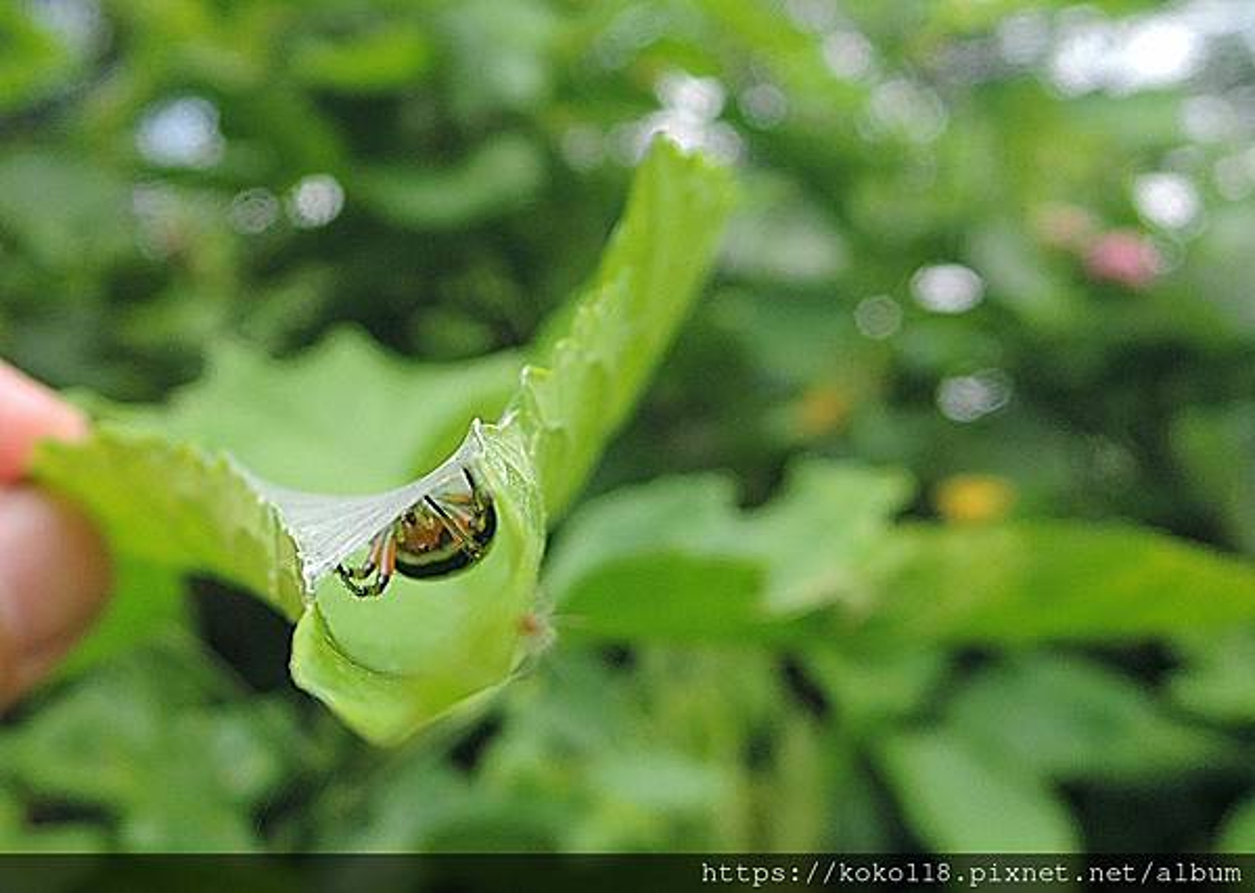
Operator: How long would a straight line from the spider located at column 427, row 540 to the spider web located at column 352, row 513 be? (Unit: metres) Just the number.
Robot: 0.014
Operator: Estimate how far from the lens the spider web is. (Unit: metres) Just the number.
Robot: 0.184
